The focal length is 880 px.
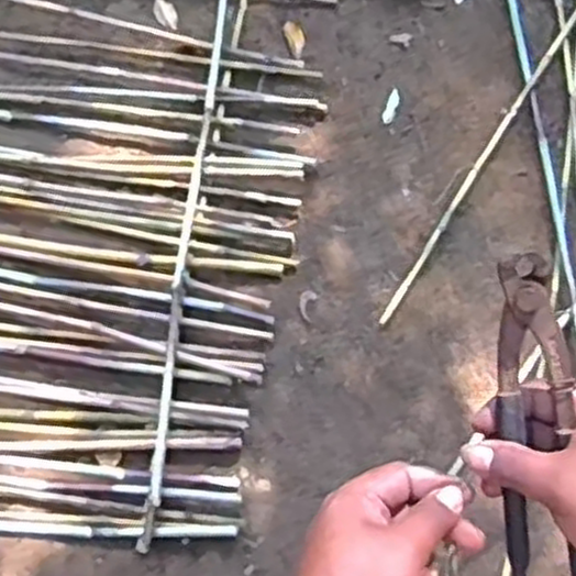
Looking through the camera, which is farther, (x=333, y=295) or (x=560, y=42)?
(x=560, y=42)

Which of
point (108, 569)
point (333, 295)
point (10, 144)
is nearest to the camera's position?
point (108, 569)

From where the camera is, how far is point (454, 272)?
5.200 ft

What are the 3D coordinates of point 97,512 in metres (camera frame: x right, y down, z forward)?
(-0.306, 0.362, 1.426)

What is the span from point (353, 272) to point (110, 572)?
64.9 cm

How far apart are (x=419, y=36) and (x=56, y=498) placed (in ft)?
3.708

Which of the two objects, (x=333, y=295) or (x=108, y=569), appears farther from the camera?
(x=333, y=295)

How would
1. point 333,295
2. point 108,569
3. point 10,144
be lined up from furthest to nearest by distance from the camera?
1. point 10,144
2. point 333,295
3. point 108,569

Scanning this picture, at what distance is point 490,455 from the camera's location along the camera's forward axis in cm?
48.3

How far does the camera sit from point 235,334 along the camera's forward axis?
1.529m

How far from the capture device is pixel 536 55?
5.761ft

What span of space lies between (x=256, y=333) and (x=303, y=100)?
0.496 meters

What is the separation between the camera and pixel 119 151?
5.612ft

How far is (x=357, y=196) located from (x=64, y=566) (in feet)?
2.694

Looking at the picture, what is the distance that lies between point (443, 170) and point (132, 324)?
2.128 ft

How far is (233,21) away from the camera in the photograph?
1808mm

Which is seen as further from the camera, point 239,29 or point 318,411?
point 239,29

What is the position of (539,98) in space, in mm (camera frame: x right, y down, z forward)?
(490, -370, 1698)

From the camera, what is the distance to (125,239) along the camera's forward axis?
63.79 inches

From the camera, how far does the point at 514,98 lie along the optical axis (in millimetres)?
1718

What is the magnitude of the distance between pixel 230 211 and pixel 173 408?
38.3 centimetres

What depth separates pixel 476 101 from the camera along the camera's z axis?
173.7cm

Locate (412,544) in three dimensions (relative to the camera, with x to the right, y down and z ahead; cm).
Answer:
(6.5, 13.4, 45.2)
